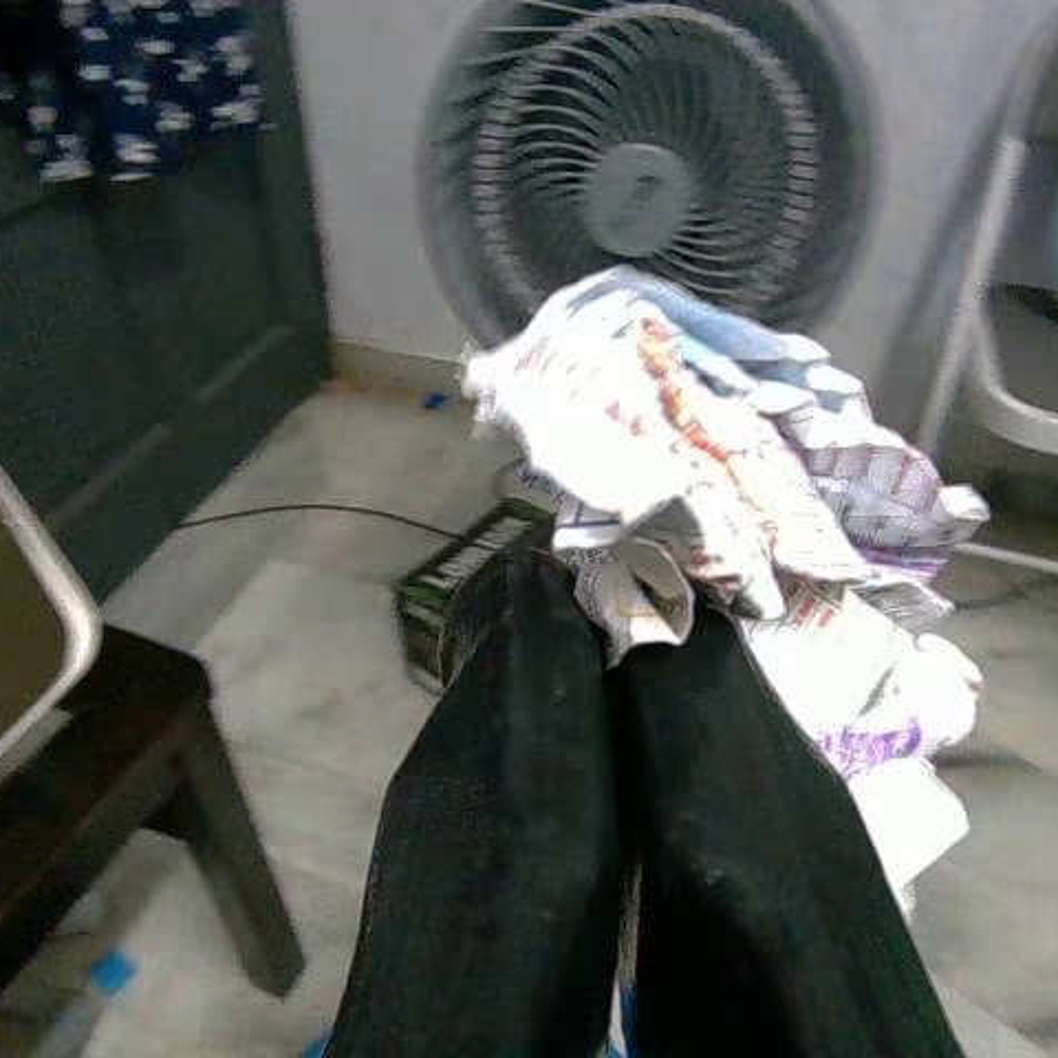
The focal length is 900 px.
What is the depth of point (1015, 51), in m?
1.011
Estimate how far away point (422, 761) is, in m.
0.066
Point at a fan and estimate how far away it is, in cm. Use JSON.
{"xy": [682, 142], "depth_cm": 49.0}
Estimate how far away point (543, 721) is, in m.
0.064
